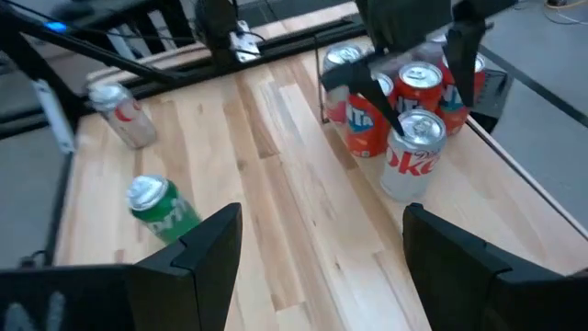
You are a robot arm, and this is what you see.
From the lens, the silver can at <414, 154> is about 347 millimetres away.
The depth of point <245, 158> is 564 millimetres.
Of point <173, 172> and point <374, 119>, the camera is farther from point <173, 172>.
The depth at point <356, 106> is 397 millimetres.
The depth of point <171, 228> is 408 millimetres.
Point <142, 211> appears at a camera distance of 370 millimetres.
The silver can at <414, 154> and point <59, 131> are 694 millimetres apart.
